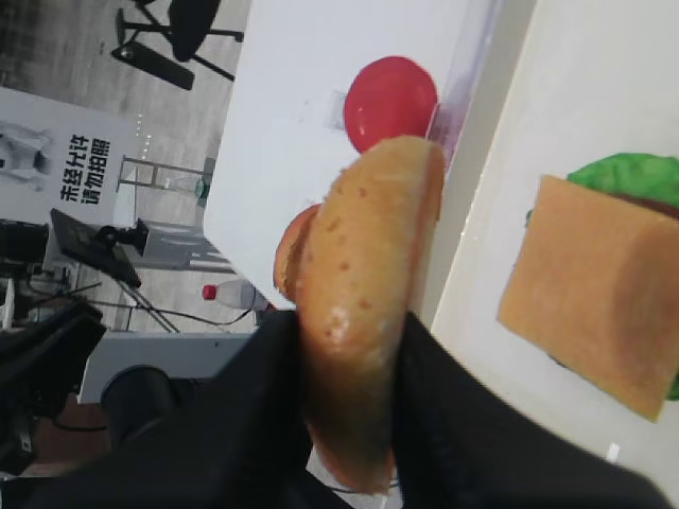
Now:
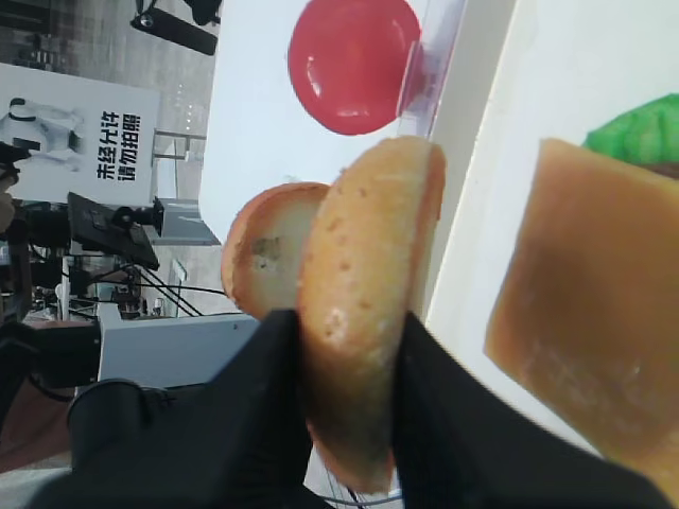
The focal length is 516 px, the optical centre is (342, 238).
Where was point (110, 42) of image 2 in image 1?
[74, 67]
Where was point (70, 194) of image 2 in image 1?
[53, 211]
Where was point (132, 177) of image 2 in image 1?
[95, 201]
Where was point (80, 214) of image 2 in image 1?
[64, 230]
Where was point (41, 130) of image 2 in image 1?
[7, 148]
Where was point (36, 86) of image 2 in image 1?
[7, 105]
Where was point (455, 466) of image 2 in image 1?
on the gripper
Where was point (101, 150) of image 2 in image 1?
[67, 171]
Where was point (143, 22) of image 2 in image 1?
[124, 54]
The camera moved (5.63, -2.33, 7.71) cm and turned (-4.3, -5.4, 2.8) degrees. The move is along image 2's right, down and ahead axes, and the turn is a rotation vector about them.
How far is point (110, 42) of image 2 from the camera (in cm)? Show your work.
In image 1: (74, 67)
Lens distortion: small
Without the rotation = (74, 67) rotated by (4.3, 5.4, -2.8) degrees = (118, 44)
Disparity in x = 118 − 110 = 8 px, too small to triangulate
Estimated depth ≈ 559.3 cm
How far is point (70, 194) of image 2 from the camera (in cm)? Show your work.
In image 1: (53, 211)
Lens distortion: small
Without the rotation = (53, 211) rotated by (4.3, 5.4, -2.8) degrees = (111, 187)
Disparity in x = 111 − 70 = 41 px
Pixels from centre = 111 − 342 = -231 px
Depth = (focal length × move right − pixels from centre × move ahead) ÷ disparity = (516 × 5.63 − (-231) × 7.71) ÷ 41 = (2905.08 − (-1781.01)) ÷ 41 = 4686.09 ÷ 41 = 114.3 cm
